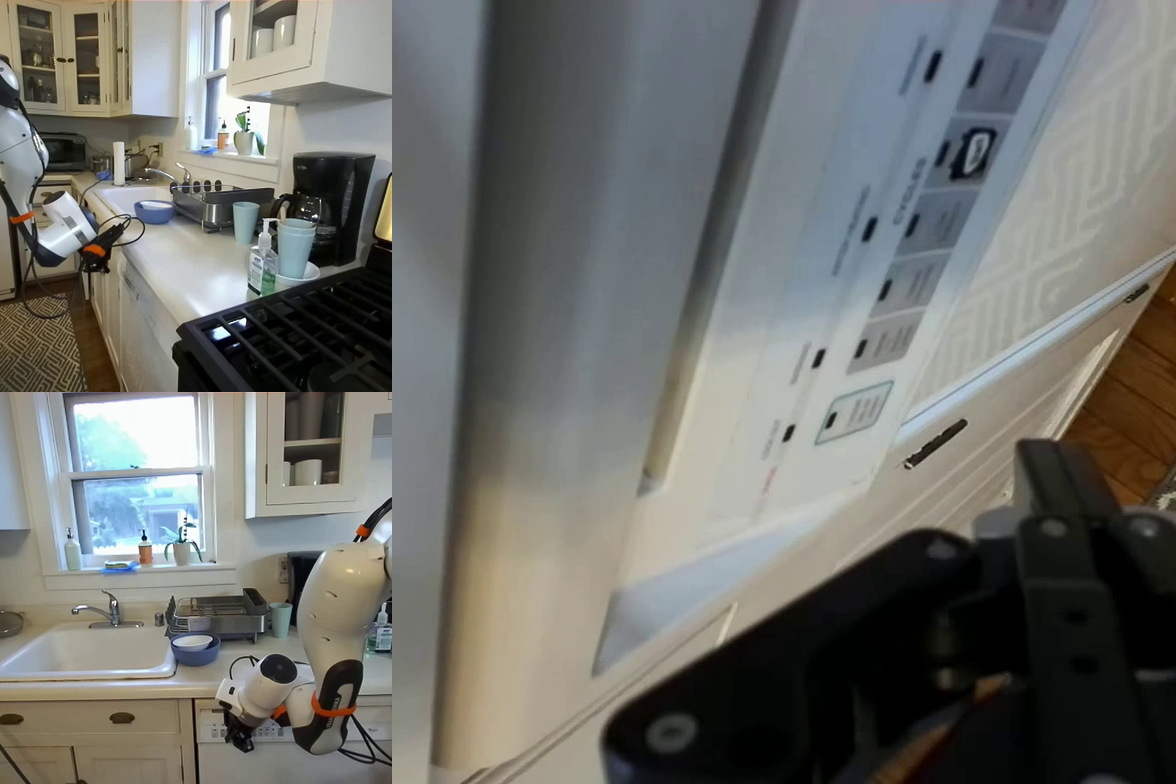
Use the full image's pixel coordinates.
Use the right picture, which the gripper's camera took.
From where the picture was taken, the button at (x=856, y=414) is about 23 cm away.
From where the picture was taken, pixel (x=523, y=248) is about 11 cm away.
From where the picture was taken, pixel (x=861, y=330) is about 21 cm away.
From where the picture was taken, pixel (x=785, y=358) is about 19 cm away.
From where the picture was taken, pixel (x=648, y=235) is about 12 cm away.
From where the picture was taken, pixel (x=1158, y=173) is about 39 cm away.
